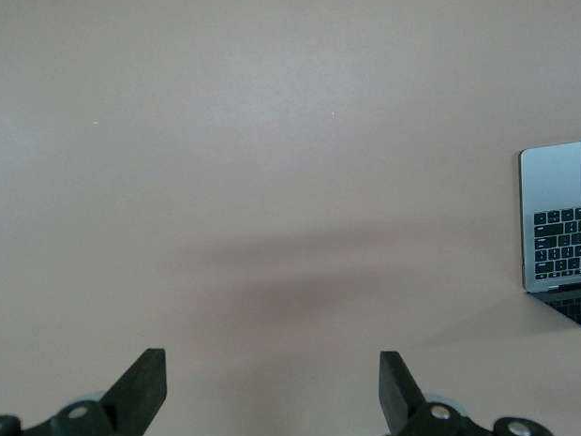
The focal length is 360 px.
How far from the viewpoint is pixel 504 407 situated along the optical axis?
561 millimetres

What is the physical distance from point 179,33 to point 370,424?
64.5 cm

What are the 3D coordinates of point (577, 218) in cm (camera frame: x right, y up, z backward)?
(40.9, -0.1, -50.5)

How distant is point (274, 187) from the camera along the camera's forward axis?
515mm

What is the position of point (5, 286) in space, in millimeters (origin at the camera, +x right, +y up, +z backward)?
(-431, -104, -552)

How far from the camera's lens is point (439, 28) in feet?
1.552

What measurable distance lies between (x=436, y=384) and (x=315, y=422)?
200mm

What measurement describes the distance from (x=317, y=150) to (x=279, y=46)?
0.146 m

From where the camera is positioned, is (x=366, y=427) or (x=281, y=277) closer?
(x=281, y=277)

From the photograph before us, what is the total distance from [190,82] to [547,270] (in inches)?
22.63

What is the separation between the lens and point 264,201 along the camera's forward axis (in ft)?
1.700

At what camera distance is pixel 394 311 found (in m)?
0.541

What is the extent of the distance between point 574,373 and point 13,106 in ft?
3.002

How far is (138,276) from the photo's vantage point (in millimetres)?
543

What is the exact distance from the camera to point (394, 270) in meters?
0.530

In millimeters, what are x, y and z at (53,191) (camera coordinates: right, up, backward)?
(-340, 38, -525)

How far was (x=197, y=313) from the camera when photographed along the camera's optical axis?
55.0 centimetres

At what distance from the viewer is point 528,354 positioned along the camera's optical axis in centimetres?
54.6

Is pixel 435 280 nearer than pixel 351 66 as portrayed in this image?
No

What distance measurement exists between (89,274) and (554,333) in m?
0.708

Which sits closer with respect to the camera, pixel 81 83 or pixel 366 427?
pixel 81 83
